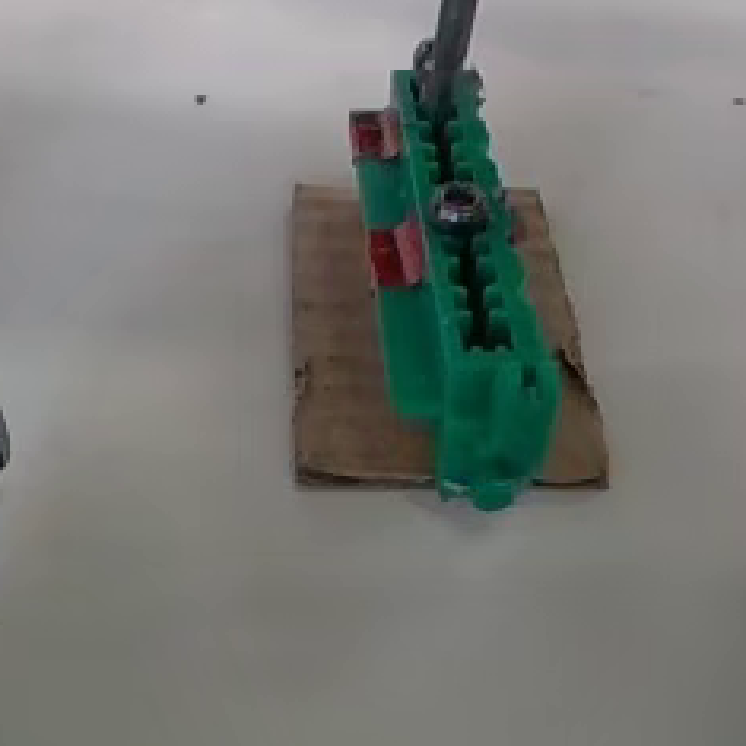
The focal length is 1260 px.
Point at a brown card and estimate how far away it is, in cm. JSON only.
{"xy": [350, 436], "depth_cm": 11.4}
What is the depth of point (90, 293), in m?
0.129
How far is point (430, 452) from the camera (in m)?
0.113
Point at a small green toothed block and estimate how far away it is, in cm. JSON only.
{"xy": [471, 366], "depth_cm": 10.1}
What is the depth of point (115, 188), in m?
0.141
